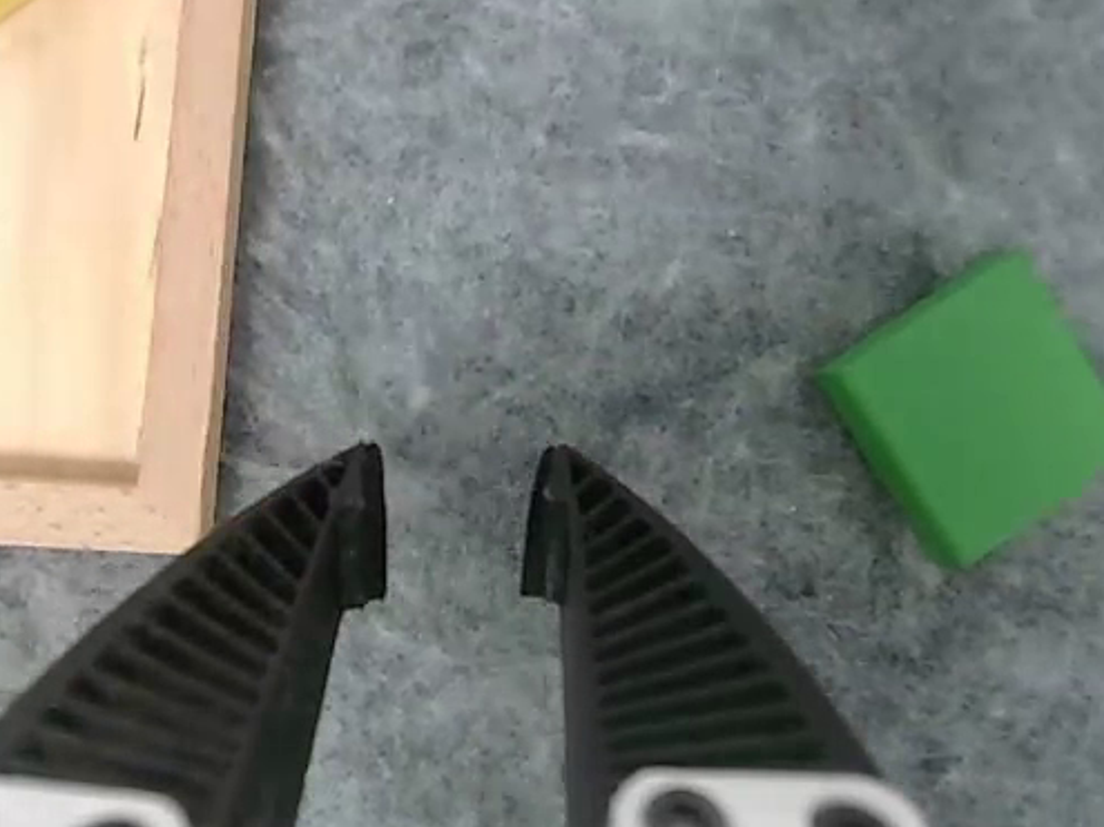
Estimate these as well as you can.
Question: What gripper opening do I need for the green square seen at <973, 404> (centimeters)? Return JSON.
Answer: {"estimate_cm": 3.8}

